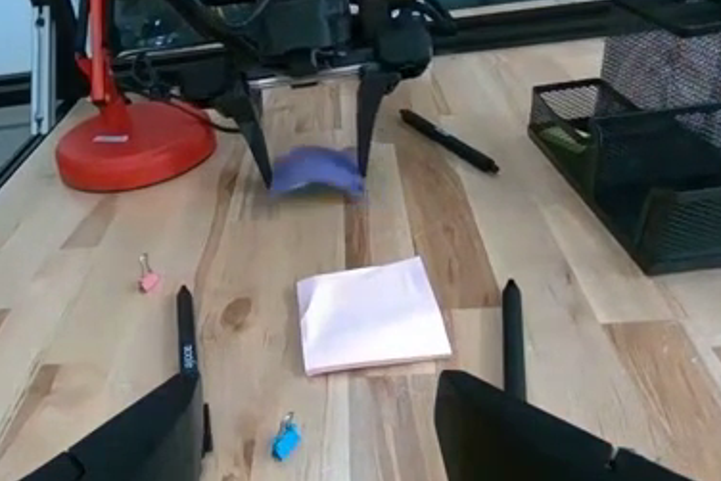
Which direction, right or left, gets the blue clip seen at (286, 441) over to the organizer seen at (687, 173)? right
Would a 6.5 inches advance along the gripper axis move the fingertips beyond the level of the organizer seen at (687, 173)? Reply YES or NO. NO.
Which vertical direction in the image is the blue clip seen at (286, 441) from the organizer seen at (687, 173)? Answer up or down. down
